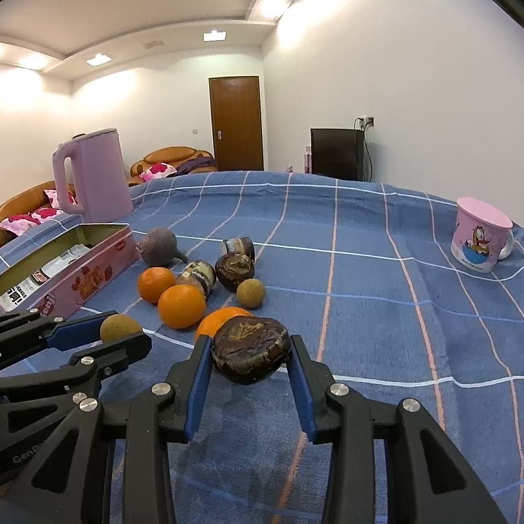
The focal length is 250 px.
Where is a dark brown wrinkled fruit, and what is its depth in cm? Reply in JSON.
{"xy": [251, 348], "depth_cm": 10.0}
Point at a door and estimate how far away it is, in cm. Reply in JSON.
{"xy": [236, 122], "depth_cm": 375.1}
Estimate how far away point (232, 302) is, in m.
0.226
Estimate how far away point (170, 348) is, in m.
0.180
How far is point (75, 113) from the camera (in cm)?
294.1
